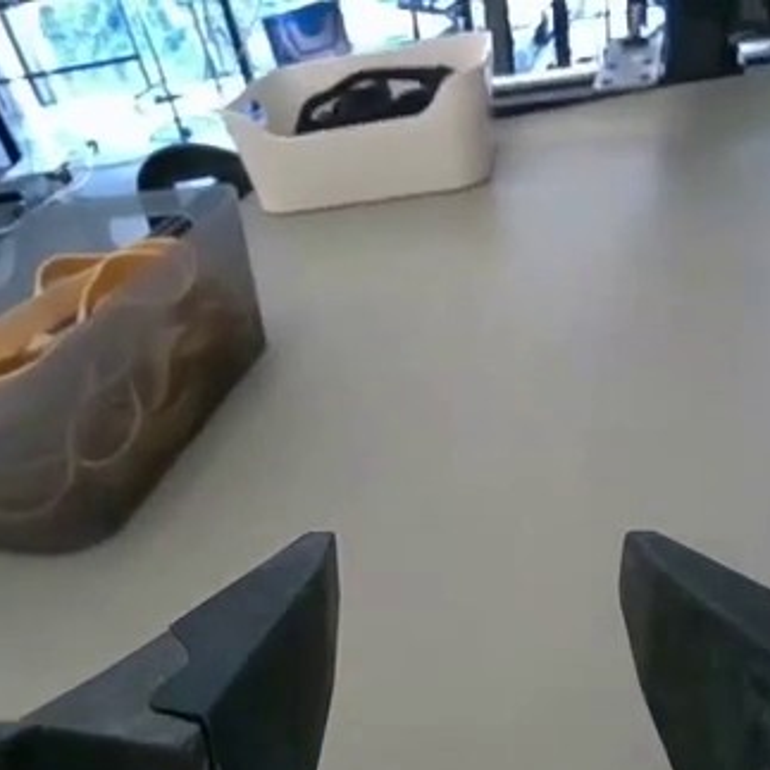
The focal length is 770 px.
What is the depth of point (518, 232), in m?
0.467
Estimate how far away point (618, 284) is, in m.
0.391
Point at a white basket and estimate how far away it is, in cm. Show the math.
Pixel: (425, 153)
Edge pixels: (238, 151), (487, 106)
Span in pixels = √((487 − 238)² + (151 − 106)²) = 253 px
Real span ≈ 18.1 cm
Distance from the camera = focal length × real span ÷ span in pixels = 770 × 18.1 ÷ 253 = 55.1 cm
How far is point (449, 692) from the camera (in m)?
0.225
